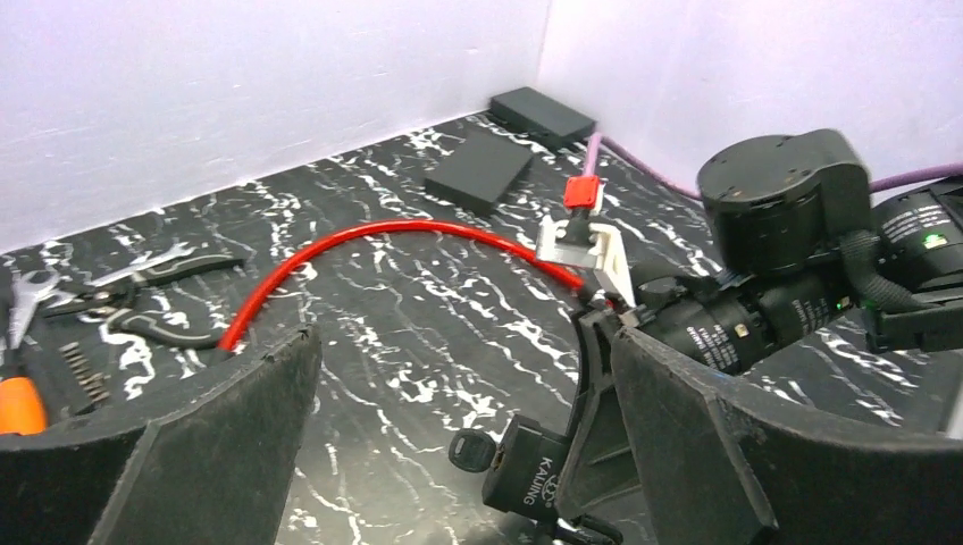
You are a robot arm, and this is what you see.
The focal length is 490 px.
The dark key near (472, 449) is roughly 0.028 m across.
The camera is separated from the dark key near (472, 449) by 0.300 m.
